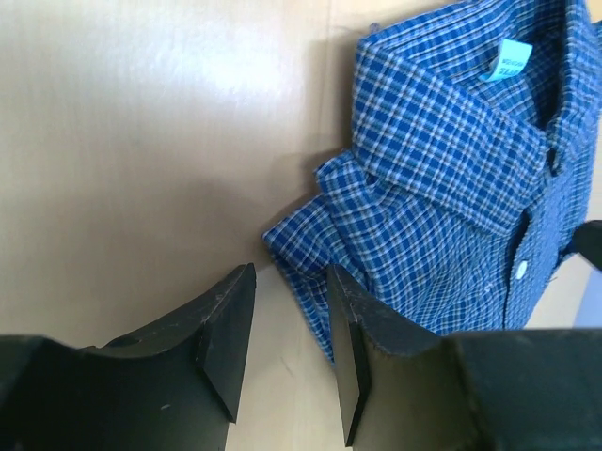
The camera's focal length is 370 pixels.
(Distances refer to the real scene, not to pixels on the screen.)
I'd like to know the distance between point column 387, row 166 and point column 303, row 136. Tell me briefly.

That's roughly 3.6 centimetres.

How far off is point column 387, row 166 from whoever took this picture? Tell me briefly.

Approximately 14.4 centimetres.

What's the depth to point column 303, row 136? Tell me briefly.

Roughly 15.0 centimetres.

Find the distance between point column 421, row 190 and the camera. Tell me briefly.

Point column 421, row 190 sits about 15.0 centimetres away.

